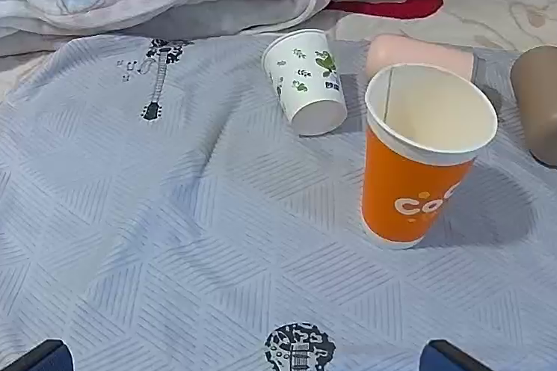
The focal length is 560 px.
If y counts upward from the bottom of the image, does min(y of the orange cup at [421, 162], y of the taupe tumbler) equal the y of the orange cup at [421, 162]?
A. yes
B. no
Answer: A
Using pixel coordinates with the origin at the top-left corner, does the orange cup at [421, 162] have a smaller x value than the taupe tumbler?
A. no
B. yes
Answer: B
Turn the image upside down: which of the orange cup at [421, 162] or the taupe tumbler would now appear higher?
A. the taupe tumbler
B. the orange cup
Answer: B
Suppose the pale blue cloth at [159, 241] gets flicked horizontally so it crosses the whole picture before leaving. Does it go right or left?
A. left
B. right
Answer: B
Moving the taupe tumbler away from the photo's centre by pulling: which side is the puller on, right or left?
A. right
B. left
Answer: A
